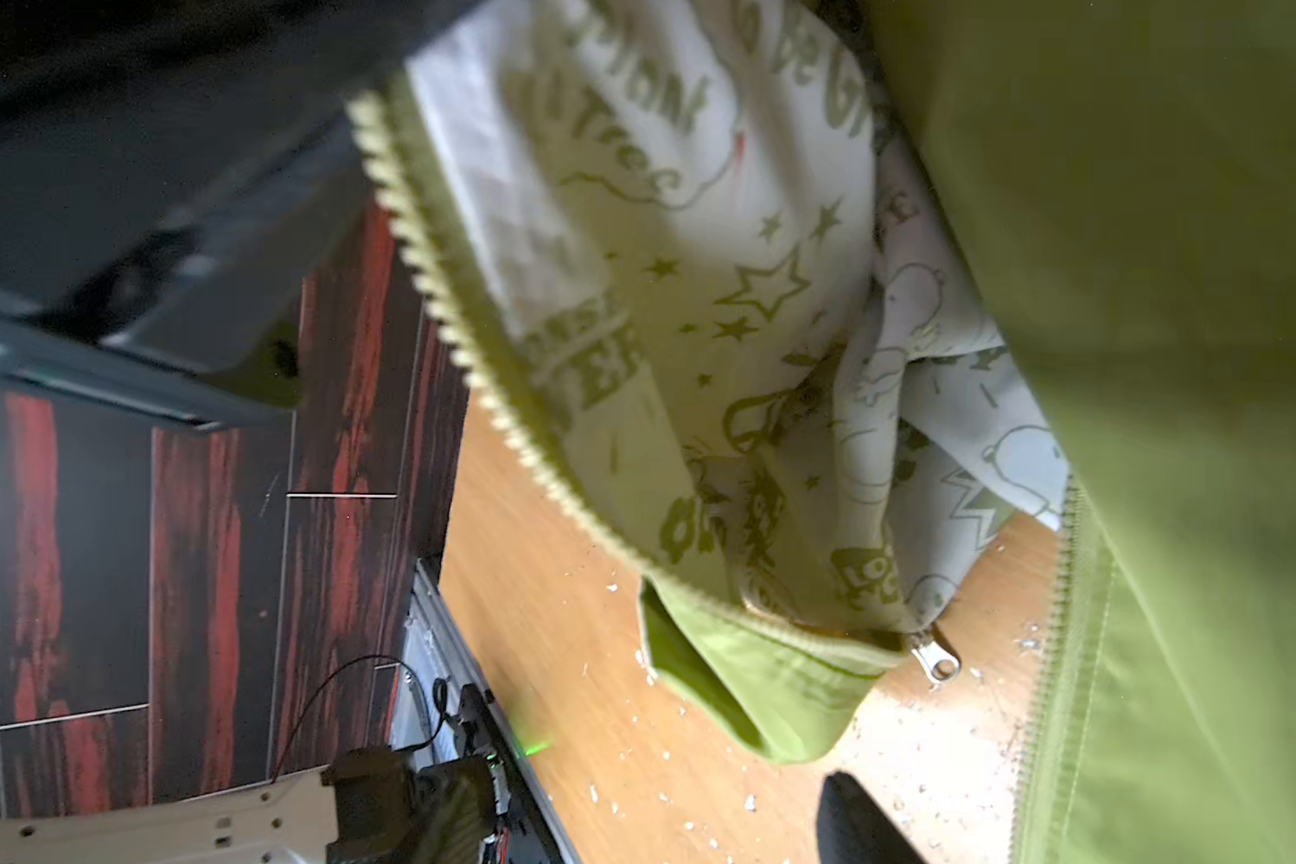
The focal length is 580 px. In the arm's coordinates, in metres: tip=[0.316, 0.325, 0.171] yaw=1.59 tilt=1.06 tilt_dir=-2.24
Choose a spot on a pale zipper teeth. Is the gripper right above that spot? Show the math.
Pale zipper teeth: pixel (1058, 624)
Going straight down, the gripper lands at: (1032, 678)
Error right in the picture ~ 0.012 m
Error up in the picture ~ 0.018 m
Picture right, in the arm's axes = (cos(yaw), sin(yaw)) = (cos(1.59), sin(1.59)) = (-0.019, 1.000)
Picture up, in the arm's axes = (-sin(yaw), cos(yaw)) = (-1.000, -0.019)
Move = error right * picture right + error up * picture up = 0.012 * (-0.019, 1.000) + 0.018 * (-1.000, -0.019) = (-0.018, 0.012) m
Target = tip + move = (0.316, 0.325) + (-0.018, 0.012) = (0.298, 0.337) m
Distance to move = sqrt((-0.018)**2 + 0.012**2) = 0.022 m
Lined up (within 0.02 m)? 0.022 >= 0.02, so no
